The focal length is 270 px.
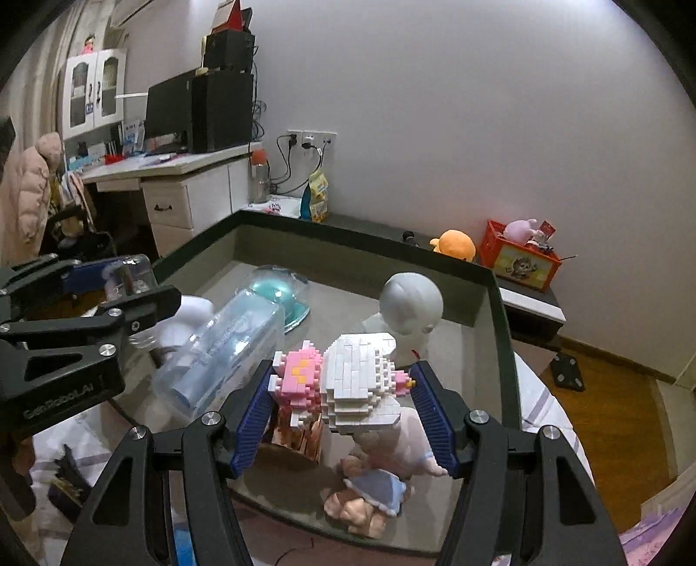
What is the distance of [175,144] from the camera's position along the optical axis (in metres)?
1.097

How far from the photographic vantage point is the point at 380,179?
3.542 ft

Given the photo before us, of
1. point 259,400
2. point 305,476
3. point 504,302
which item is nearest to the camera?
point 259,400

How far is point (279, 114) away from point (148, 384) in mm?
1272

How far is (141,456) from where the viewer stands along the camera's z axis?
4.9cm

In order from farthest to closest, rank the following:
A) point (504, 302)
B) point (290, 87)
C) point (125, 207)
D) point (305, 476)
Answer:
point (125, 207)
point (290, 87)
point (504, 302)
point (305, 476)

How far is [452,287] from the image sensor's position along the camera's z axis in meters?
0.241

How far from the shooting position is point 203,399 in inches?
4.22

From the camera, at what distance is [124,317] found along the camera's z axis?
0.090 m

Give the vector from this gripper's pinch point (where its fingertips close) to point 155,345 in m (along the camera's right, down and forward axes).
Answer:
(-0.125, -0.005, 0.015)

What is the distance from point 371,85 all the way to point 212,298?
1087 mm

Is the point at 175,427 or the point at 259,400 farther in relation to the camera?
the point at 175,427

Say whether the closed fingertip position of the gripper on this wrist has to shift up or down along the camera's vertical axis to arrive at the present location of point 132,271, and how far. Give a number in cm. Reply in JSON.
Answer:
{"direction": "up", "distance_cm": 5.3}

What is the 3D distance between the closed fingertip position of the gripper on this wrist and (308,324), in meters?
0.101

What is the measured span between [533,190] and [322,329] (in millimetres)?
1162

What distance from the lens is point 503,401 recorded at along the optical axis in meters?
0.131

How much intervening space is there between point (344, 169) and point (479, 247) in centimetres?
70.1

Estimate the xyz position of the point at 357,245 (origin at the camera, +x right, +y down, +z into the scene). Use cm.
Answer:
(1.4, -5.1, 25.5)

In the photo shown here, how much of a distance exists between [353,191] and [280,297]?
42.05 inches

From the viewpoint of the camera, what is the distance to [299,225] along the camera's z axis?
0.264m

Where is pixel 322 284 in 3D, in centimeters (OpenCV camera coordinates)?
(-2.0, -1.4, 26.9)

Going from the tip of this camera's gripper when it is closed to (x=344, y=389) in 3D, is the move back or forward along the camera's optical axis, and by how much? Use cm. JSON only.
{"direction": "back", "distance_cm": 3.6}

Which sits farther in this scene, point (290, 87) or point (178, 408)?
point (290, 87)

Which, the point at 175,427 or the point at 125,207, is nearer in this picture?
the point at 175,427

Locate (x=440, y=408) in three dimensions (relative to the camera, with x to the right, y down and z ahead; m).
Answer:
(0.033, 0.037, 0.080)

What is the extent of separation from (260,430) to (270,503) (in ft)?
0.226

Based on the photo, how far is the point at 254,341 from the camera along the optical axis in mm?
132
